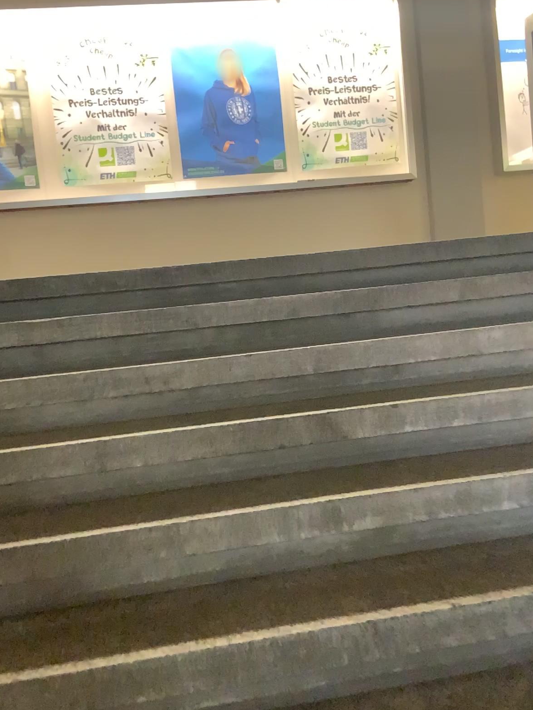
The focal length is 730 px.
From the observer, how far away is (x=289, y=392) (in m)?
2.20

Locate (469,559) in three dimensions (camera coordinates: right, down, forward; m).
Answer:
(0.46, 0.47, 1.64)

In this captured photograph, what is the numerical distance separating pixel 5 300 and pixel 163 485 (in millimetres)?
1120

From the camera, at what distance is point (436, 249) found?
284cm

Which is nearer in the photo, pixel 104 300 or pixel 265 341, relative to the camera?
pixel 265 341

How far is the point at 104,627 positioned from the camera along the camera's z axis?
4.76ft

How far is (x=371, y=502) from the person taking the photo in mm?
1698

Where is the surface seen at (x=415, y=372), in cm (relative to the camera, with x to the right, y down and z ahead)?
(46, 5, 226)

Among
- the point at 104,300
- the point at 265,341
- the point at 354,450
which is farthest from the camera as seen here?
the point at 104,300

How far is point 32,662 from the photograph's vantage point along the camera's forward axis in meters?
1.32

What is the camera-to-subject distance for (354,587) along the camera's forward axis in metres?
1.54

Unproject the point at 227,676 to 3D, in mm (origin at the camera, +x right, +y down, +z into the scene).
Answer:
(-74, 612, 1366)

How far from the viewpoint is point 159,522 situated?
1618mm

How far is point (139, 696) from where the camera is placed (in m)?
1.35

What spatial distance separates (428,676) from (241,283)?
164 cm

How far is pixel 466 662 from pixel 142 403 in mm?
1139

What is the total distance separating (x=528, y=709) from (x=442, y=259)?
1814mm

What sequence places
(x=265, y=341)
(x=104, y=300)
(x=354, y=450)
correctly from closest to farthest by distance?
1. (x=354, y=450)
2. (x=265, y=341)
3. (x=104, y=300)

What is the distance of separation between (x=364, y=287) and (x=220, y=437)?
995mm

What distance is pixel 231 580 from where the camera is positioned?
1.64m

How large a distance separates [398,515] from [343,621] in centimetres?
38

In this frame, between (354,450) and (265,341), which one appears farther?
(265,341)
